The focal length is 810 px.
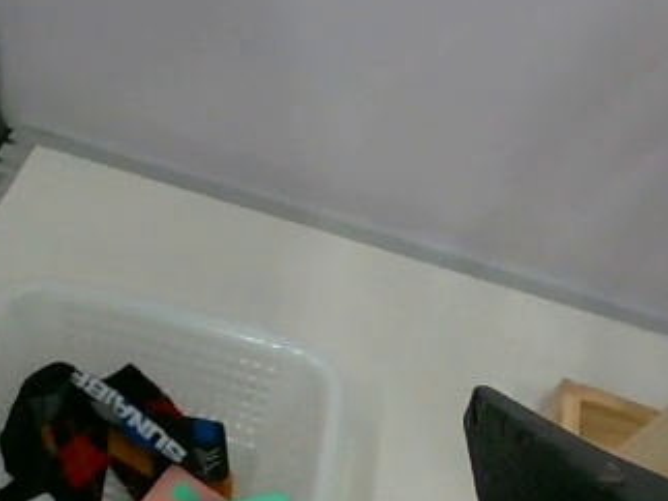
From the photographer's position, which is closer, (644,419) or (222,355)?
(222,355)

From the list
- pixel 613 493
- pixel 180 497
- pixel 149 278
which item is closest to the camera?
pixel 613 493

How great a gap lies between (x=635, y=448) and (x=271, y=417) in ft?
0.833

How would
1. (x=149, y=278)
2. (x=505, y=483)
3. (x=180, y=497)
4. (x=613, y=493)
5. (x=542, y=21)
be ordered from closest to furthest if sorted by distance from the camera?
1. (x=613, y=493)
2. (x=505, y=483)
3. (x=180, y=497)
4. (x=542, y=21)
5. (x=149, y=278)

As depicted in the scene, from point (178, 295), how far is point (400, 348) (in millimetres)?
207

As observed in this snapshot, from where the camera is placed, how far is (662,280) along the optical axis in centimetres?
82.7

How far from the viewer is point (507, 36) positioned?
0.673 meters

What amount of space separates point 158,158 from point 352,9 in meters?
0.265

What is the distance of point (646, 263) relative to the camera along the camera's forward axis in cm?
81.6

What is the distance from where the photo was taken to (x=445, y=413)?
0.712 m

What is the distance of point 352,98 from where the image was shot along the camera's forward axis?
738 mm

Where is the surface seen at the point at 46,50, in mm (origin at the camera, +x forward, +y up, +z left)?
(753, 191, 274)

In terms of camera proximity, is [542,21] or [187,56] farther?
[187,56]

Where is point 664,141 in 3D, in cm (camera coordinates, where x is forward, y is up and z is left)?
(71.8, 8.8, -27.0)

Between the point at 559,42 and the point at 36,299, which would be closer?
the point at 36,299

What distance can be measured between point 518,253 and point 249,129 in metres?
0.293

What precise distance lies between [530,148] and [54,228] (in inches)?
17.21

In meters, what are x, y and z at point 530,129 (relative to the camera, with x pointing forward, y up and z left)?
(0.732, 0.103, -0.166)

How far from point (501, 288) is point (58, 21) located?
49.3 cm

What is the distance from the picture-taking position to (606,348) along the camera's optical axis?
80.6 centimetres

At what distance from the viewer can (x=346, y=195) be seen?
819 millimetres

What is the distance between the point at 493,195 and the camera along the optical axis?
789mm

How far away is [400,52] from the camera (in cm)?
69.8
